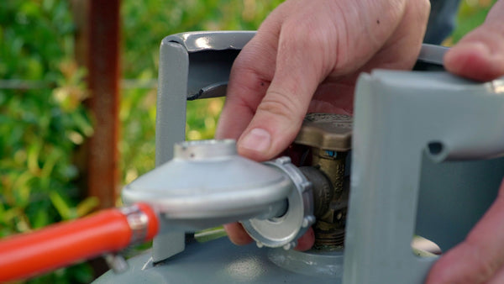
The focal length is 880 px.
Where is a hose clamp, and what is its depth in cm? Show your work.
Location: (136, 223)
Endpoints: (131, 206), (141, 242)
Apparent size = √((141 - 131)² + (242 - 206)²) = 37 px
Real size ≈ 1.8 cm
Distance = focal length × real size / apparent size = 880 × 1.8 / 37 = 42.8 cm
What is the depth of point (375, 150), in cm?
44.0
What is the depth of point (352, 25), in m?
0.603
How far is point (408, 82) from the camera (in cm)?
43.8
